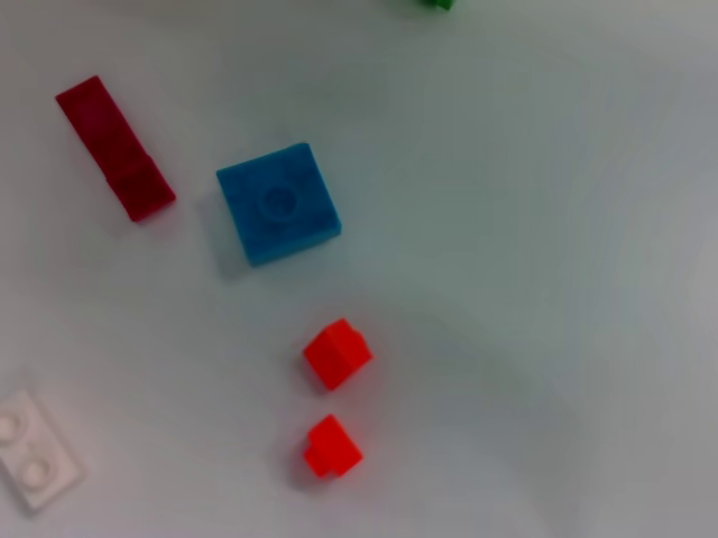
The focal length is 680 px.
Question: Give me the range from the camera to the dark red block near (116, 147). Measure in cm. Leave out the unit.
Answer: 22.6

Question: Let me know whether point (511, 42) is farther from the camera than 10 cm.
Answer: Yes

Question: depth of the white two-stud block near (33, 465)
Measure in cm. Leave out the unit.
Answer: 19.7

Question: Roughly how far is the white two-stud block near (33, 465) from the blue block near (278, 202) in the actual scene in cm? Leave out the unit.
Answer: 10.6

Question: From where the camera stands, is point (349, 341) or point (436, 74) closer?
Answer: point (349, 341)

